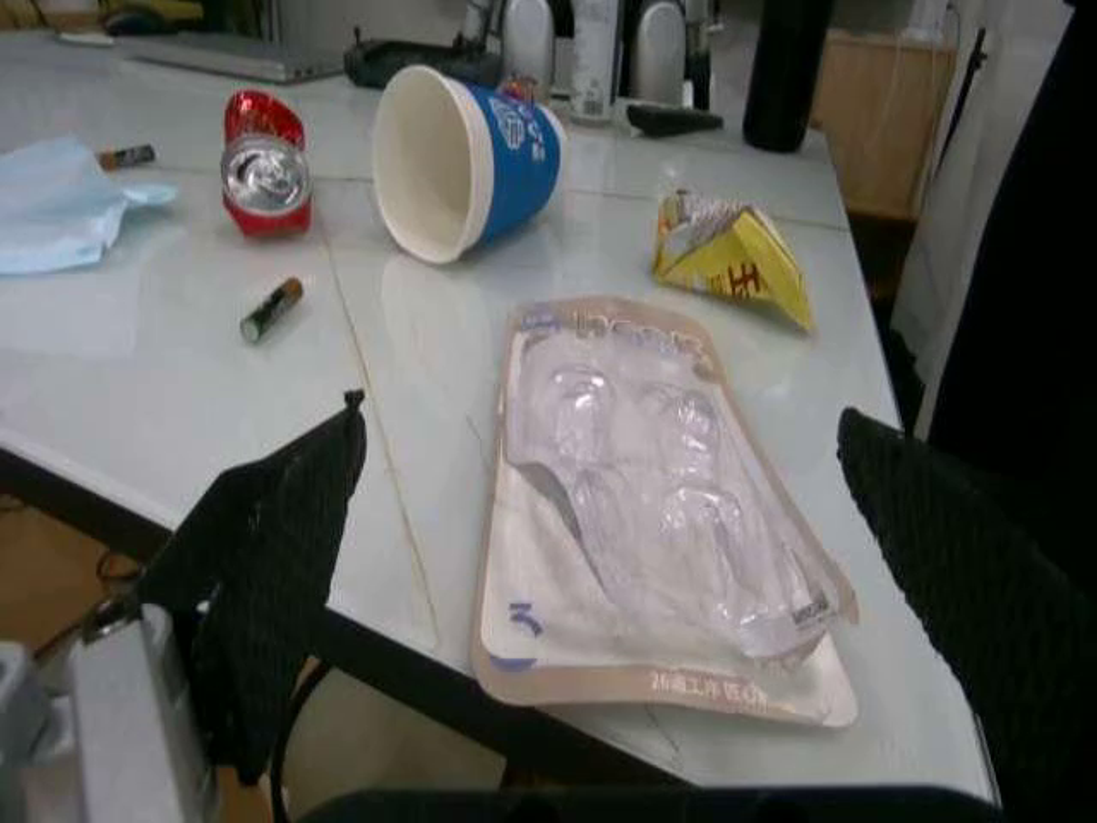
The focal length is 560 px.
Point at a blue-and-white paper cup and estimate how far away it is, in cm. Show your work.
Pixel: (467, 155)
Edge pixels: (374, 146), (544, 204)
Apparent span = √((544 − 374)² + (204 − 146)²) = 180 px
Real span ≈ 11.6 cm
Depth = focal length × real span ÷ apparent span = 560 × 11.6 ÷ 180 = 36.1 cm
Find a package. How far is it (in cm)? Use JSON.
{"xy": [657, 570], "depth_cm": 16.9}
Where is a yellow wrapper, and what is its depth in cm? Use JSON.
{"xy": [717, 247], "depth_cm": 32.2}
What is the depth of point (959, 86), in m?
1.690
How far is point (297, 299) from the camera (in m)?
0.294
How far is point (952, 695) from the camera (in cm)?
15.7
